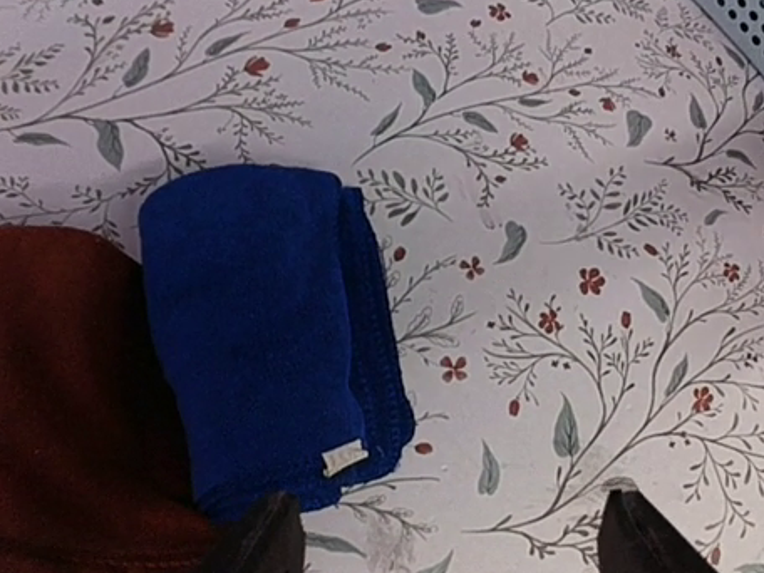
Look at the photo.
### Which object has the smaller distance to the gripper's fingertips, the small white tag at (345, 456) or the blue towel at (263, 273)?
the small white tag

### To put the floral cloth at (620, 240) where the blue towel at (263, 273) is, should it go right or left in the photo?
left

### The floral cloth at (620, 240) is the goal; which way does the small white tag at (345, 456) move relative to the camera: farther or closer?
farther

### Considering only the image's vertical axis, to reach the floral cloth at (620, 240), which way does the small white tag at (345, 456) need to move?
up

